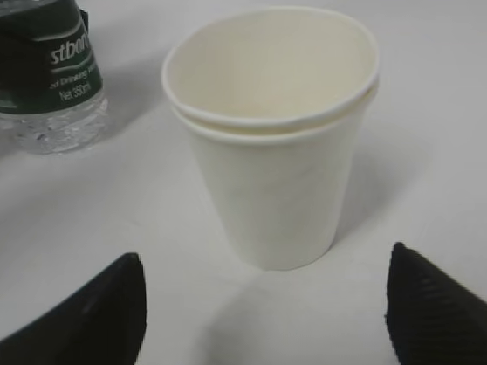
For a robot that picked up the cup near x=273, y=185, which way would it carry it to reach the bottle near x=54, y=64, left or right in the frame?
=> left
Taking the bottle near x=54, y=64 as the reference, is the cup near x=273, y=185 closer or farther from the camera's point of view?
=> closer
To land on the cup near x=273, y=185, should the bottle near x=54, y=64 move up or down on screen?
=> down
